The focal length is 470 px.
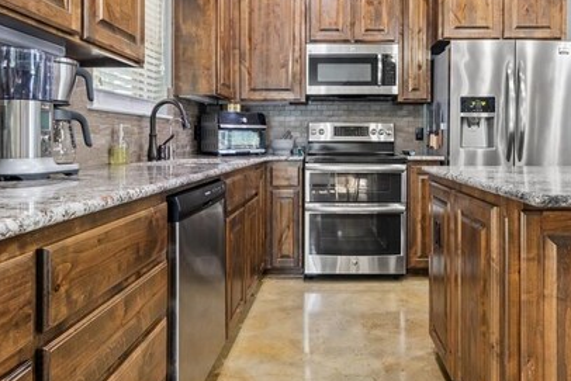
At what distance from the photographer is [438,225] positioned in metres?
2.07

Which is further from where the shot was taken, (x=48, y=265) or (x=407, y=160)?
(x=407, y=160)

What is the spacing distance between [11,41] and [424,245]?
3.02 metres

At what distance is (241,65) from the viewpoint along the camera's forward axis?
3.94 m

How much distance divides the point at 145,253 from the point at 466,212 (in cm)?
105

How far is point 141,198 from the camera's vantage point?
1299 millimetres

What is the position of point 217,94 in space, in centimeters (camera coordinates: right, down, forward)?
(-50, -72, 356)

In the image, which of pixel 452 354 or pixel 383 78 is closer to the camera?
pixel 452 354

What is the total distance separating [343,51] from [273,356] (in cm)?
246

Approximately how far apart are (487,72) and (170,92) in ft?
7.74

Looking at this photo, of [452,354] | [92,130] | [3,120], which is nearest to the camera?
[3,120]

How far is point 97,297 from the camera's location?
1057 mm

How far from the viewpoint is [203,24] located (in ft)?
11.3

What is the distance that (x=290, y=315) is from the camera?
9.72ft

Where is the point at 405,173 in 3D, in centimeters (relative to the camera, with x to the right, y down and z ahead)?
(94, -13, 360)

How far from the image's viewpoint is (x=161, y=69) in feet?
10.7

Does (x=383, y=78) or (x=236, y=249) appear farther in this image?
(x=383, y=78)

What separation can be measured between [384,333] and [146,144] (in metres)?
1.80

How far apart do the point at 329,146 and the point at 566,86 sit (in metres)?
1.90

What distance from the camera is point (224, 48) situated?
369 cm

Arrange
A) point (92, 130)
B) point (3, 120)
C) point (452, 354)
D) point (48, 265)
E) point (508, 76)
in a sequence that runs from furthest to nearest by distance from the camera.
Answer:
point (508, 76), point (92, 130), point (452, 354), point (3, 120), point (48, 265)

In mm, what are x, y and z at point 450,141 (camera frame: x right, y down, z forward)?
(1271, -379, 3518)

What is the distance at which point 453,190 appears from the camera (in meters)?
1.78
